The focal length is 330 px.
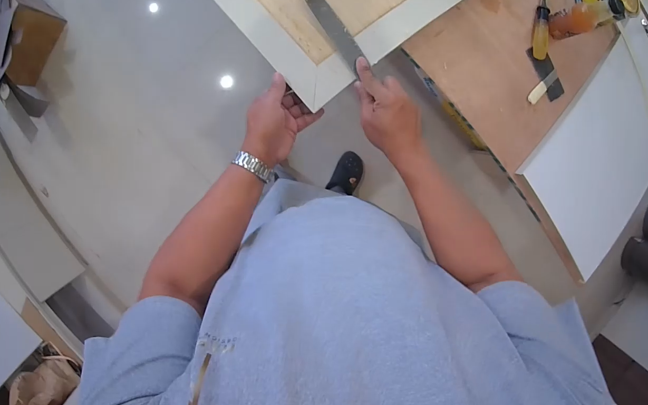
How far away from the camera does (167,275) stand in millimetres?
317

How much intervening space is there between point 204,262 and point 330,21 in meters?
0.37

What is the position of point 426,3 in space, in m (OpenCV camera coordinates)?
(0.160, -0.314, 0.427)

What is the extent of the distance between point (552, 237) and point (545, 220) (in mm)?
55

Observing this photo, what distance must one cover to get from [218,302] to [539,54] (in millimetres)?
648

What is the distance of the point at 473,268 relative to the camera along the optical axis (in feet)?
1.13

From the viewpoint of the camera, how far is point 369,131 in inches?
17.28

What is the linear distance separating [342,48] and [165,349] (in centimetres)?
43.4

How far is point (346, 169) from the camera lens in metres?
1.25

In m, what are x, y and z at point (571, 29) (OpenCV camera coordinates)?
(0.448, -0.313, 0.400)

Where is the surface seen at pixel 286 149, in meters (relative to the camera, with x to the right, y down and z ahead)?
(-0.054, -0.074, 0.456)

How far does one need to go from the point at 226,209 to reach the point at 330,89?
226 mm

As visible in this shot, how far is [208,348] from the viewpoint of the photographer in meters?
0.20

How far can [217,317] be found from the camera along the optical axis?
0.24 m

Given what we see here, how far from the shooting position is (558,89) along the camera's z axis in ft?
1.61

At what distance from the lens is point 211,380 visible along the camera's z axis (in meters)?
0.18

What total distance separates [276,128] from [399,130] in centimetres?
16.2

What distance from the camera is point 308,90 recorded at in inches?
18.22
